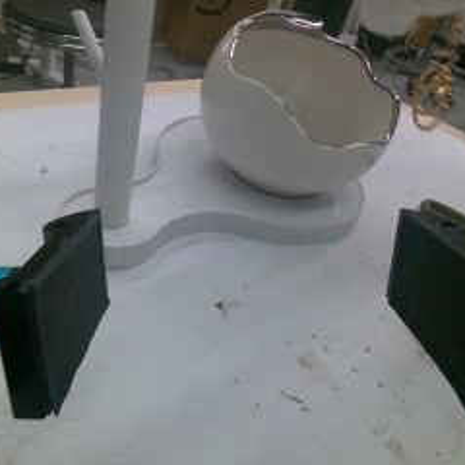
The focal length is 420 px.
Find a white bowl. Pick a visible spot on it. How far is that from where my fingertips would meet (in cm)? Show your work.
Where the fingertips would meet: at (247, 260), depth ≈ 11.4 cm
White bowl: at (336, 123), depth ≈ 33.0 cm
Forward = object depth − fingertip depth = 33.0 − 11.4 = 21.6 cm
Right of the fingertips ≈ 8.8 cm
Down from the fingertips ≈ -9.4 cm
Total distance = √(forward² + right² + down²) = √(21.6² + 8.8² + (-9.4)²) = 25.1 cm
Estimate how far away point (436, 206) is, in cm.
36.2
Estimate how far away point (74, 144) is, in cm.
32.4
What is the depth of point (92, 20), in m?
1.03
